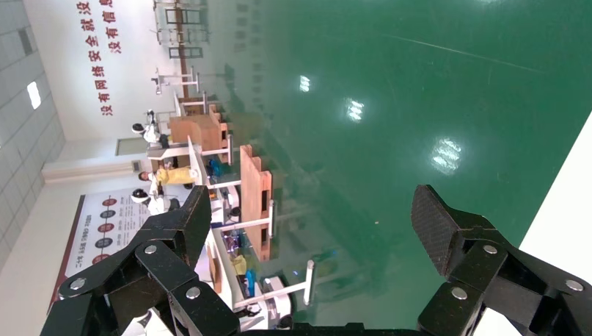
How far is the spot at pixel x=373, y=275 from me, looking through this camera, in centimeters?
It's about 55.5 centimeters away.
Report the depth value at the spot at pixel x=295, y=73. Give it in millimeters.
727 millimeters from the camera.
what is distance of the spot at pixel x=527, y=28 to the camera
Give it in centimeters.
Maybe 27.4 centimeters.
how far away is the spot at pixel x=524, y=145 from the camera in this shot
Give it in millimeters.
Somewhere near 290 millimeters.
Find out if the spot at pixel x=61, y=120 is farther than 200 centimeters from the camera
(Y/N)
Y
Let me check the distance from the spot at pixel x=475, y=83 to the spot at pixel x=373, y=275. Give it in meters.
Somewhere around 0.360 meters.
